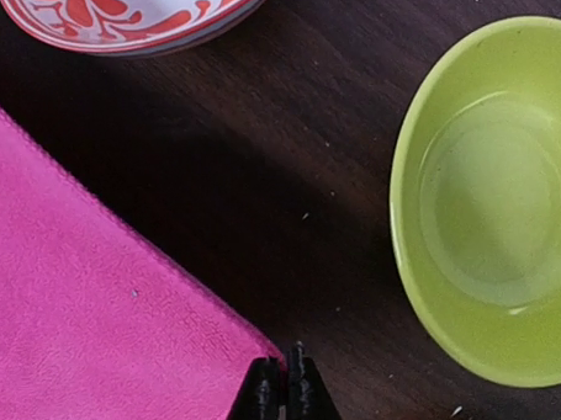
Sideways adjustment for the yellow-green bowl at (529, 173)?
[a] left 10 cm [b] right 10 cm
b
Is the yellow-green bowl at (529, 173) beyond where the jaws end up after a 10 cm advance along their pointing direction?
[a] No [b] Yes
a
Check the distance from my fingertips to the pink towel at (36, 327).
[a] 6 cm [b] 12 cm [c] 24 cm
b
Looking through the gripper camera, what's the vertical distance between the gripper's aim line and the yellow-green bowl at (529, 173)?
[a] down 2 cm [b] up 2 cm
b
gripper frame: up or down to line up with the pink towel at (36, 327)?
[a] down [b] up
a
